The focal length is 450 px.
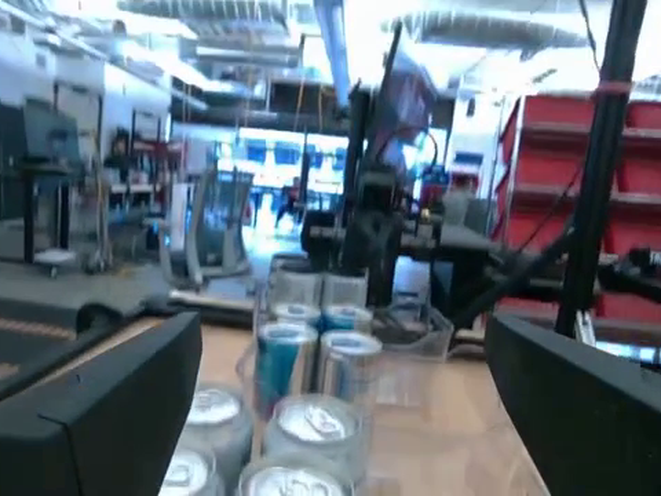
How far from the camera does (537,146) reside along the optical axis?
3.651m

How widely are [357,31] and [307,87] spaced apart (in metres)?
0.847

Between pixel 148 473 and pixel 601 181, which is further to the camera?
pixel 601 181

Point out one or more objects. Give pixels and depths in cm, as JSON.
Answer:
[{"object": "cans", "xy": [317, 422], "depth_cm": 26.9}]

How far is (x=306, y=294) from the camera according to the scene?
53.2 centimetres

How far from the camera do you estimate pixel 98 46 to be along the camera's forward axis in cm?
471.6

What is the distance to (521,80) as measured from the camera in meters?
4.669

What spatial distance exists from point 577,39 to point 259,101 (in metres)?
3.242

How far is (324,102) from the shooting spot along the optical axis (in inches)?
192.93

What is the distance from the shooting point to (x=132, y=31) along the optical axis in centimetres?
474.1

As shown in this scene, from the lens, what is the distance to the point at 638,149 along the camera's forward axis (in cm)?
323.1

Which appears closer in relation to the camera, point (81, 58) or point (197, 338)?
point (197, 338)

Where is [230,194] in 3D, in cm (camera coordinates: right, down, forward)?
(-83.4, -44.0, 368.5)

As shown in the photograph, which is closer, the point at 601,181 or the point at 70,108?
the point at 601,181

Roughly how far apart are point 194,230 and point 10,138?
2.655 metres

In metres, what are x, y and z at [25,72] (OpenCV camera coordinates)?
(-3.242, -1.865, 4.580)

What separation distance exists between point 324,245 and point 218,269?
10.318 ft

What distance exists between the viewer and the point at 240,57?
16.219 ft
